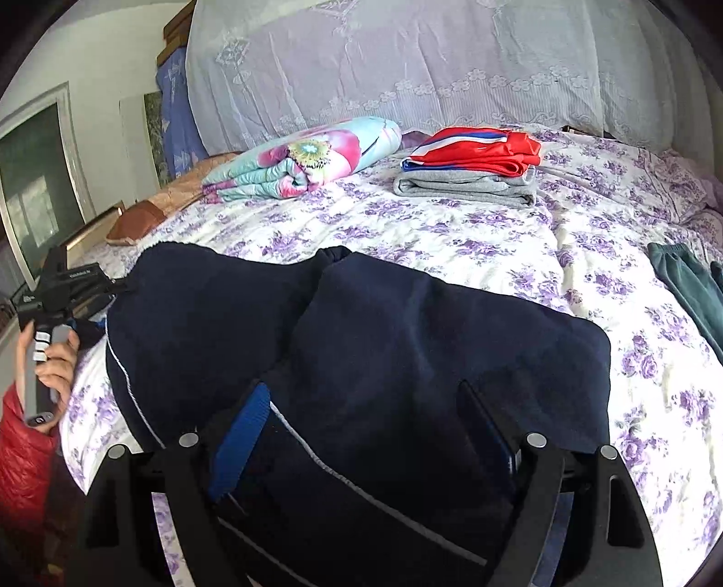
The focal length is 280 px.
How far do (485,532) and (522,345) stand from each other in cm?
10.1

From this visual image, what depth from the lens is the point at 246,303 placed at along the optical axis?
9.07 inches

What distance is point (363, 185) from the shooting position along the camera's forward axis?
53.6 centimetres

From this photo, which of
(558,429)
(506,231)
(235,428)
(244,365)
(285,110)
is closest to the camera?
(235,428)

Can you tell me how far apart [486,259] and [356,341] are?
0.168 metres

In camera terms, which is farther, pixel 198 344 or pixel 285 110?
pixel 285 110

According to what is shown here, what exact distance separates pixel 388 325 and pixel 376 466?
0.081 m

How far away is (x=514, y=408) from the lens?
0.117 metres

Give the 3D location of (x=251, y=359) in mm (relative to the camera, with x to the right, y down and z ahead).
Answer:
(-77, 45, 182)

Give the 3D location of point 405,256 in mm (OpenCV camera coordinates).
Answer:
(45, -38, 287)

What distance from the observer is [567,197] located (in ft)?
1.294

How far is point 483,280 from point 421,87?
0.704 m

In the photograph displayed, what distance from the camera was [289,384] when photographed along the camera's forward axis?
15.8 centimetres

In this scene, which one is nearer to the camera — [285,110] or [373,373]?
[373,373]

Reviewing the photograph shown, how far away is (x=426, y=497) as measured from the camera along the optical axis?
95mm

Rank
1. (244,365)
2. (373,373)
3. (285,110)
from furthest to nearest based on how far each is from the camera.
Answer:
(285,110) → (244,365) → (373,373)

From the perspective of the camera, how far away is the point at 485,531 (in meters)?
0.076

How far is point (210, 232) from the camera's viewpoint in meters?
0.473

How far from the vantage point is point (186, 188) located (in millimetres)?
711

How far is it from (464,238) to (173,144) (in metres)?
1.684

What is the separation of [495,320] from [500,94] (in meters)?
0.697

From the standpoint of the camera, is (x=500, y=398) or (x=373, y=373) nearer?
(x=500, y=398)

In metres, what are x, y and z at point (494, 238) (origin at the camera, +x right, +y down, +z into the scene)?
(0.154, -0.066, 0.299)
